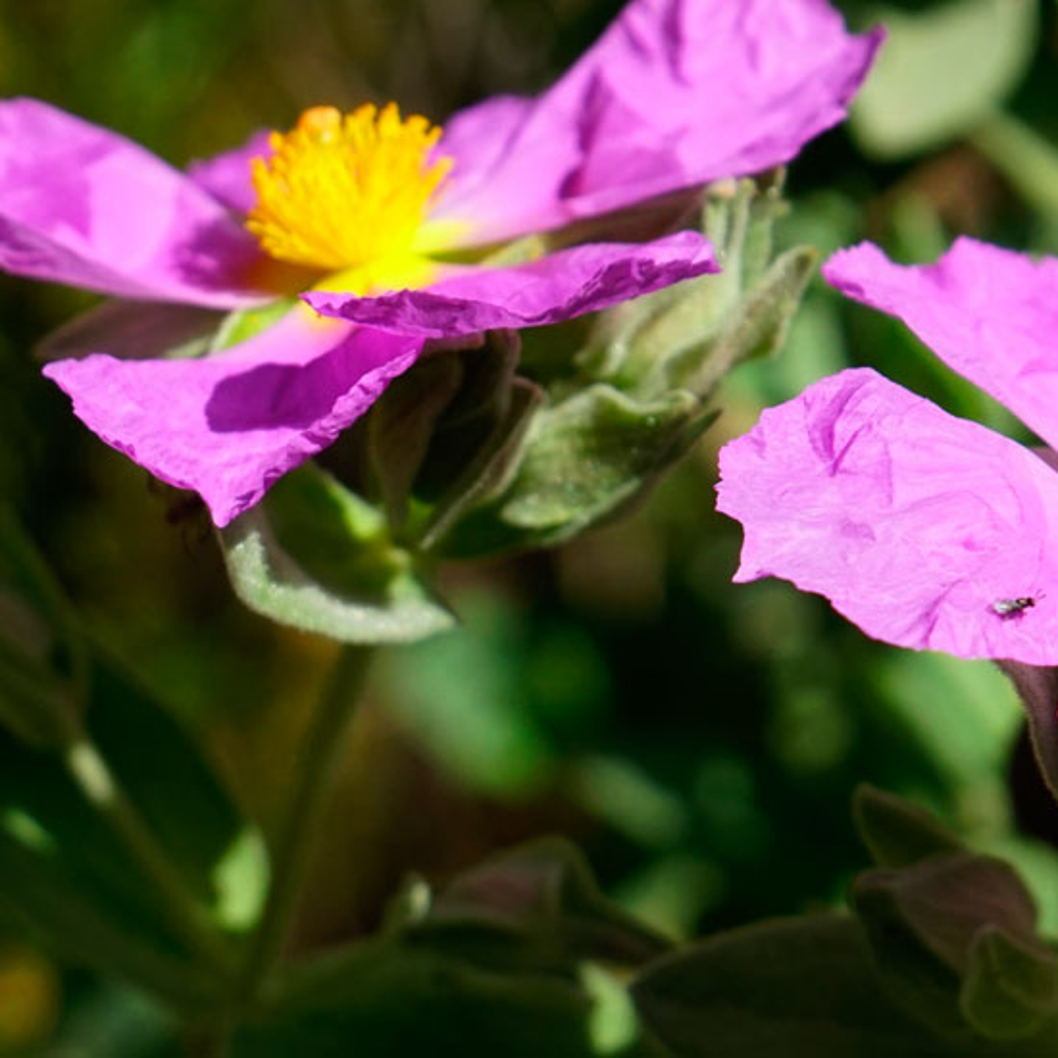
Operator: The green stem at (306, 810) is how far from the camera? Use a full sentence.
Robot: The green stem at (306, 810) lies at roughly 15.9 cm from the camera.
